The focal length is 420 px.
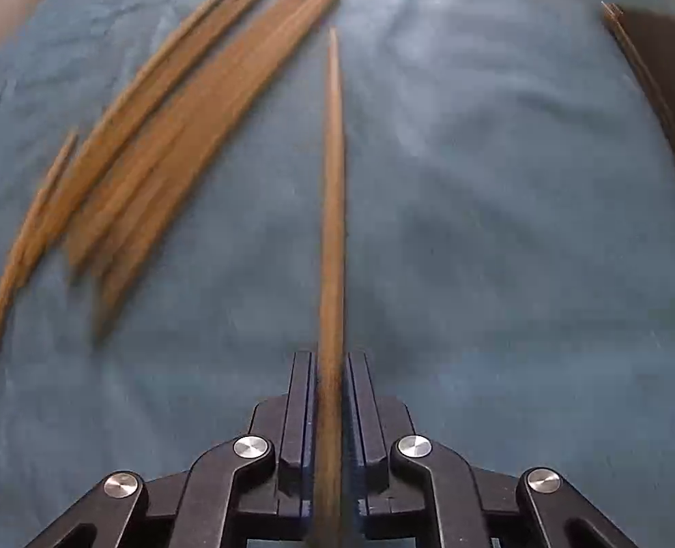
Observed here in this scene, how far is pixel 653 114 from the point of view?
152 millimetres

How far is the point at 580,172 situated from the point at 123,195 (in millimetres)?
198

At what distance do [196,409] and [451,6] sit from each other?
0.242 metres

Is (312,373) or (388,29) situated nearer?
(312,373)

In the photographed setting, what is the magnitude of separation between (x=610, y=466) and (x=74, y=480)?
0.189 meters

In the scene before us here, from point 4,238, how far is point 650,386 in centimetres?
31.1

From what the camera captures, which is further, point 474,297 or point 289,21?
point 289,21

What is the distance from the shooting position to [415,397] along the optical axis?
0.123 m

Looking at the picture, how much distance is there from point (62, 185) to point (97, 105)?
64mm

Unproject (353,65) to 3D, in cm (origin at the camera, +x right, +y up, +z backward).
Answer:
(0.8, 10.3, -18.9)

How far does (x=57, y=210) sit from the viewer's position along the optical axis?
17.9 cm

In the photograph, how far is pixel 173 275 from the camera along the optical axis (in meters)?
0.155

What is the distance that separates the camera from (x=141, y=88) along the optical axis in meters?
0.209

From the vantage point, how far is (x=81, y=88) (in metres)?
0.231

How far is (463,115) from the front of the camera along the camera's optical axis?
0.544 ft

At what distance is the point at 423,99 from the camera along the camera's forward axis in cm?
17.3

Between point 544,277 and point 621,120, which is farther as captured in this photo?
point 621,120

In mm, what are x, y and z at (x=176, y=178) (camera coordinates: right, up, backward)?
(-71, 42, -171)

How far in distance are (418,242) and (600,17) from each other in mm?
205

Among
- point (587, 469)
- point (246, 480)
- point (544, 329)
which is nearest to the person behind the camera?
point (246, 480)

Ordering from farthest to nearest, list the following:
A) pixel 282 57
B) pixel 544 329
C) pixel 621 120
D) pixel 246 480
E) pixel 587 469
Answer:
pixel 282 57, pixel 621 120, pixel 544 329, pixel 587 469, pixel 246 480

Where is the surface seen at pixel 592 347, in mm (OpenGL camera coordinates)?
(84, -25, -119)

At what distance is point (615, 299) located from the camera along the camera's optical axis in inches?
4.86
